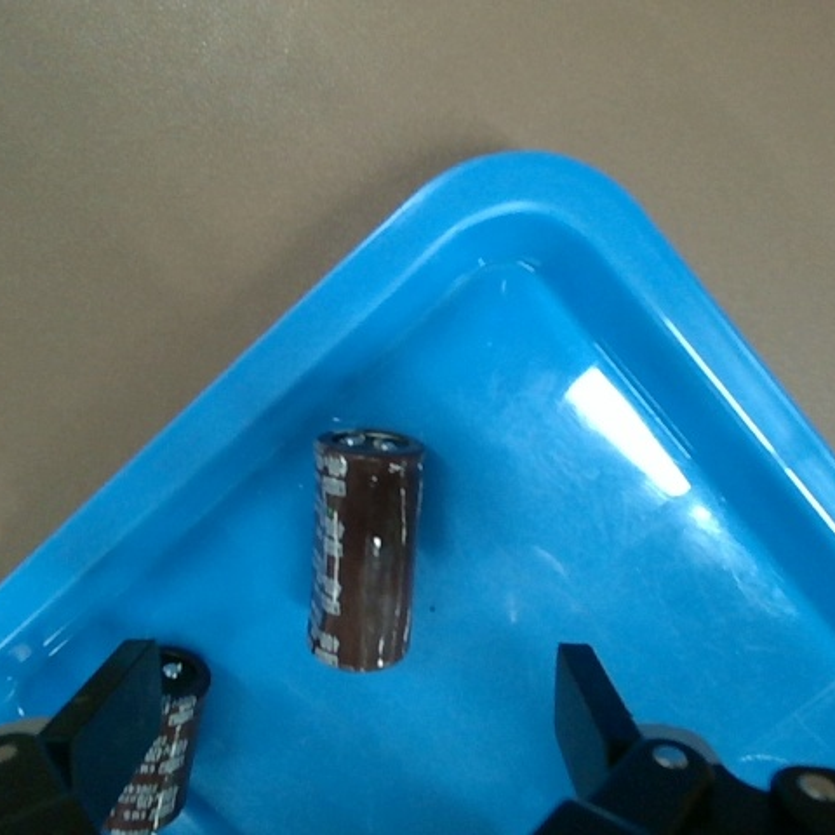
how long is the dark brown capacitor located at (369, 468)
That's around 6.5 cm.

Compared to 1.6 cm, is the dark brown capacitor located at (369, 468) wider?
yes

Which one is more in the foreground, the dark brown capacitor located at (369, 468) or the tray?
The dark brown capacitor, it seems.

